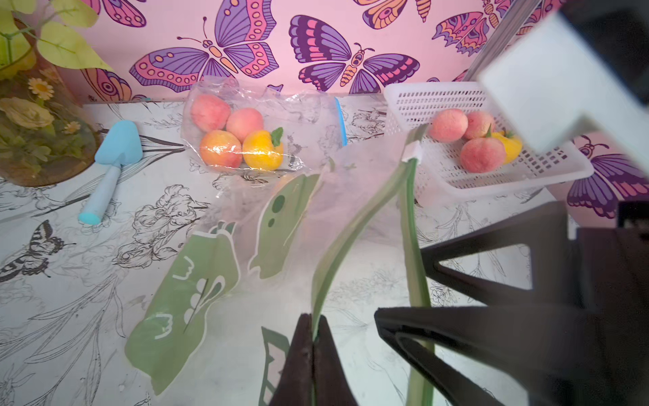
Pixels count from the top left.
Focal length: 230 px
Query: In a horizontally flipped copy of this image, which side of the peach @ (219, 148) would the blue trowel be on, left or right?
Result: right
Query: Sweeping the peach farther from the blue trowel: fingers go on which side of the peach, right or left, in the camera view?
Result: left
